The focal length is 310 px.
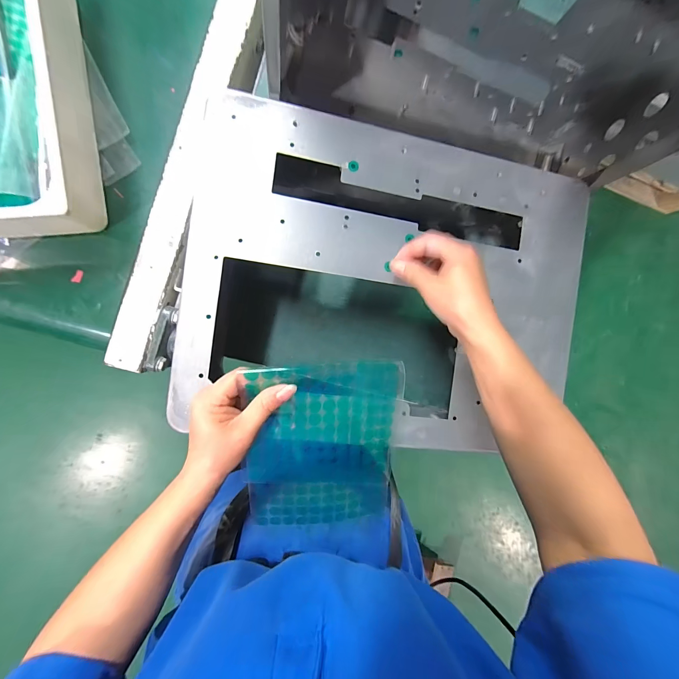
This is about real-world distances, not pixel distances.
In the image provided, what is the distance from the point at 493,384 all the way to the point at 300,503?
0.211m

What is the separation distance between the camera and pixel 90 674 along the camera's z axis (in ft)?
0.728

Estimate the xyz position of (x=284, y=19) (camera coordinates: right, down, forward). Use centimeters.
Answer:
(-7.5, -43.6, 42.4)

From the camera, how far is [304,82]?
44.6cm

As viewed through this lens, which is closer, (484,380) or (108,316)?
(484,380)

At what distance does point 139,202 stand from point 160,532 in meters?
0.396

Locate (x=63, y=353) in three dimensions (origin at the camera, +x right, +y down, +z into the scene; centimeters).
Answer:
(-108.2, 5.4, 122.4)

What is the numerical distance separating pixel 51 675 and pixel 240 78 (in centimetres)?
63.4

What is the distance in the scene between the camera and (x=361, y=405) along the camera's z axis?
11.00 inches

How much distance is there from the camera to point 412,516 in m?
1.368

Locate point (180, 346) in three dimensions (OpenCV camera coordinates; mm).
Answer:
(-159, 7, 311)

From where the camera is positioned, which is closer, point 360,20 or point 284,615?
point 284,615

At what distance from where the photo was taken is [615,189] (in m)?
1.436

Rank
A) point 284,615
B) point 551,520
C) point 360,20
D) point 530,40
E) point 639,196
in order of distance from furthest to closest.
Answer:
1. point 639,196
2. point 360,20
3. point 530,40
4. point 551,520
5. point 284,615

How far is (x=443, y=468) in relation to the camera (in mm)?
1350

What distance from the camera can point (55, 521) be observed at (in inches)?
50.08

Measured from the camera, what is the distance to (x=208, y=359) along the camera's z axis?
1.034 ft

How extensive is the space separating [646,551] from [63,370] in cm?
166.7

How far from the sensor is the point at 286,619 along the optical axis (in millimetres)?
201

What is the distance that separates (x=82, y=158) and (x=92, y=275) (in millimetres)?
138

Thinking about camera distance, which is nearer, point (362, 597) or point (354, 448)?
point (362, 597)

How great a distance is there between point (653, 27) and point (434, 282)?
1.203ft

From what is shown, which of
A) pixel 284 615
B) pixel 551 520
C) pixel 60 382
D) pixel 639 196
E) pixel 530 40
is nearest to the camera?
pixel 284 615
